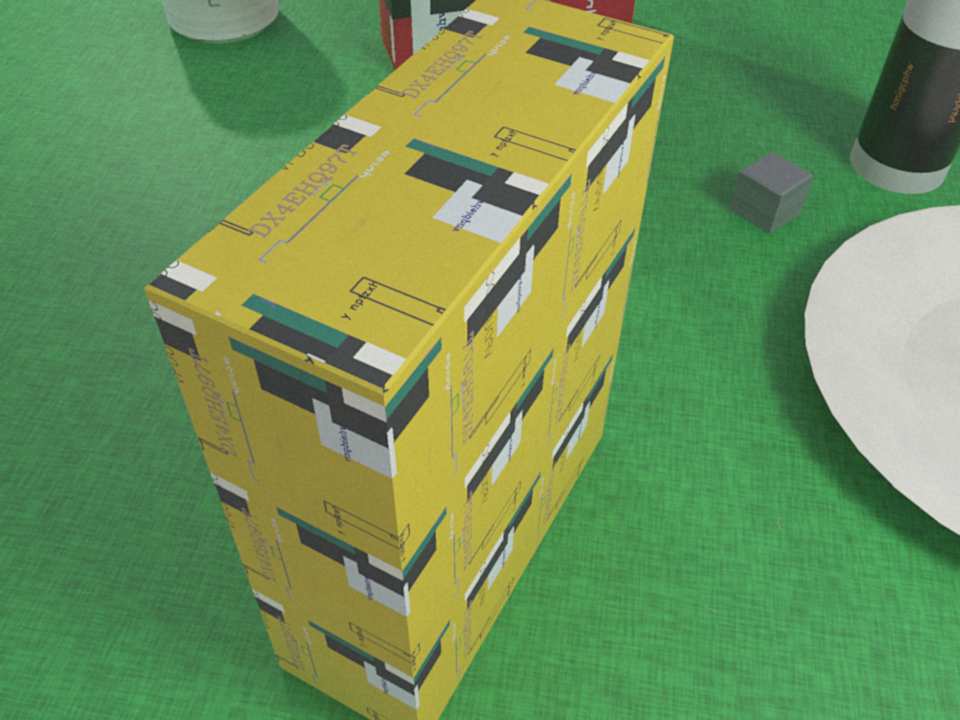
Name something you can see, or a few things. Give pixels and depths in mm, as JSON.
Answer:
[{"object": "box", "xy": [420, 342], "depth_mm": 191}]

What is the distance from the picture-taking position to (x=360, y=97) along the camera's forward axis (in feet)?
2.007

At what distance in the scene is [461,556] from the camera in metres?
0.282

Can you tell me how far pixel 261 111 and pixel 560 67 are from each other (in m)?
0.383

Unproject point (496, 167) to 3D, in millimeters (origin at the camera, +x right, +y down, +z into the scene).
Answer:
(4, -48, 232)

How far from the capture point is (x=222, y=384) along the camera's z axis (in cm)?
21.5

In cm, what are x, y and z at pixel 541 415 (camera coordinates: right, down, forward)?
(2.0, 1.8, 30.6)

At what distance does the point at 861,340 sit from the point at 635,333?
110 mm

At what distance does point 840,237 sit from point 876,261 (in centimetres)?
4.1

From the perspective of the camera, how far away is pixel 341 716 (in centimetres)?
33.9

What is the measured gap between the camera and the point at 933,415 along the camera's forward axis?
0.431m

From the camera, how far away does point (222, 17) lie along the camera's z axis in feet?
2.087

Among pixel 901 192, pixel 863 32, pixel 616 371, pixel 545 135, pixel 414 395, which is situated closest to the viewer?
pixel 414 395

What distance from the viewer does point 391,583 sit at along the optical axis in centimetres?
24.4

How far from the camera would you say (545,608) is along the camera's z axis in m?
0.368

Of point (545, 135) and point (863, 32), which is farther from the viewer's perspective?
point (863, 32)

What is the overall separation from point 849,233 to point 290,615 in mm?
384

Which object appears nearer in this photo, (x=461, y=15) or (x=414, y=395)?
(x=414, y=395)
